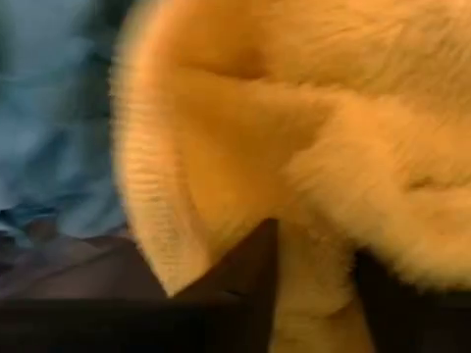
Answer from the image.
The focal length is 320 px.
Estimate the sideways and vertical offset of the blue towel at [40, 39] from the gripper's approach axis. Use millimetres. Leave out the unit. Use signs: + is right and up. [-108, 64]
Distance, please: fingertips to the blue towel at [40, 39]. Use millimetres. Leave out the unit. 132
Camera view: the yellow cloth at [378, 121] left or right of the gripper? right
